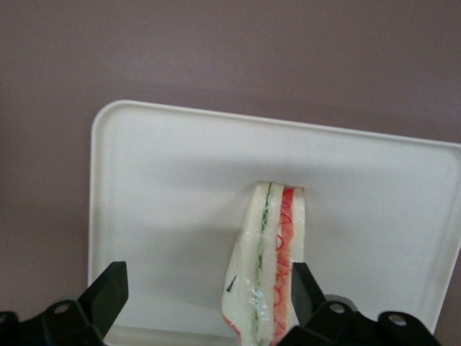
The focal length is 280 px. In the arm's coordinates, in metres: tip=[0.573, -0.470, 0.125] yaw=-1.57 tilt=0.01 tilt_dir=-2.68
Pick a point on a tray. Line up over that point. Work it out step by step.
Tray: pixel (176, 171)
Where the gripper would land: (219, 207)
Offset right in the image ≈ -0.042 m
Offset up in the image ≈ 0.038 m
Image right, in the arm's axes = (cos(yaw), sin(yaw)) = (cos(-1.57), sin(-1.57)) = (0.001, -1.000)
Image up, in the arm's axes = (-sin(yaw), cos(yaw)) = (1.000, 0.001)
Move = offset right × image right + offset up × image up = -0.042 × (0.001, -1.000) + 0.038 × (1.000, 0.001) = (0.038, 0.042) m
Goal = tip + move = (0.573, -0.470) + (0.038, 0.042) = (0.611, -0.428) m
Distance to move = √(0.038² + 0.042²) = 0.057 m
Lined up to begin with (within 0.02 m)? 0.057 ≥ 0.02, so no
